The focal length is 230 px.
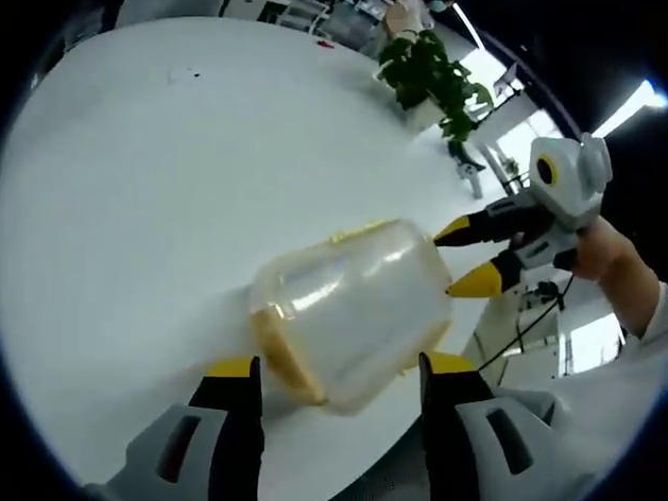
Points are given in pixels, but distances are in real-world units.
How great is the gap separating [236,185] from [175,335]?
6.11 inches

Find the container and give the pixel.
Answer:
(350, 310)

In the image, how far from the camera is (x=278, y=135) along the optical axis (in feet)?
0.892

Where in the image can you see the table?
(133, 209)

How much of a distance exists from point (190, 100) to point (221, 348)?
1.037ft

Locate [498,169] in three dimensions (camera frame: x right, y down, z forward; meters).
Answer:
(2.626, -1.315, 2.729)

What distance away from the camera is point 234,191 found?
0.678ft

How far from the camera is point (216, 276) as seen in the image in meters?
0.169

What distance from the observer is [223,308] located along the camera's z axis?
162 mm

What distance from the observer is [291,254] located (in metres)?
0.210

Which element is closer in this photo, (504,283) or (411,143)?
(504,283)

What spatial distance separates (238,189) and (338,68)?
60.7 cm

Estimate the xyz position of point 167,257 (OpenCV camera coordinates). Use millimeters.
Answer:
(-139, 5, 150)

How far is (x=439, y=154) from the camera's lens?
2.028 ft

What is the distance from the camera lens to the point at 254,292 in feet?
0.588

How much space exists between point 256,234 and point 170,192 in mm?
99

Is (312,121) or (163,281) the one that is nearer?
(163,281)

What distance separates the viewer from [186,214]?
0.563 feet

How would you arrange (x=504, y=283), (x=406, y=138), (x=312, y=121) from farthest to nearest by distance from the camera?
(x=406, y=138)
(x=312, y=121)
(x=504, y=283)
